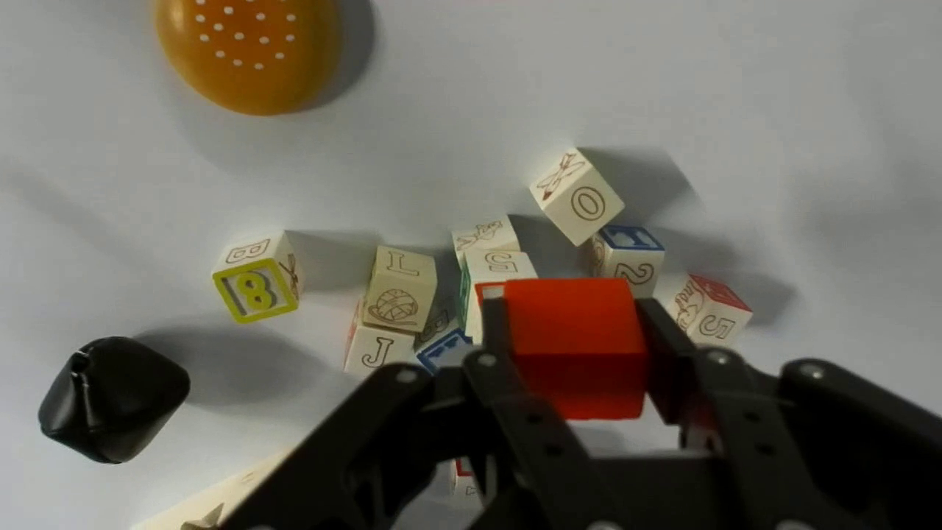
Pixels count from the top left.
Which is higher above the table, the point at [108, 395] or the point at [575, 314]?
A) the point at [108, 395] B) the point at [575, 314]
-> B) the point at [575, 314]
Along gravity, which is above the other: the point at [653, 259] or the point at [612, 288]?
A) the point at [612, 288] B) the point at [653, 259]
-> A) the point at [612, 288]
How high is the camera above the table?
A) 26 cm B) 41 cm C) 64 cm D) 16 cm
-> A) 26 cm
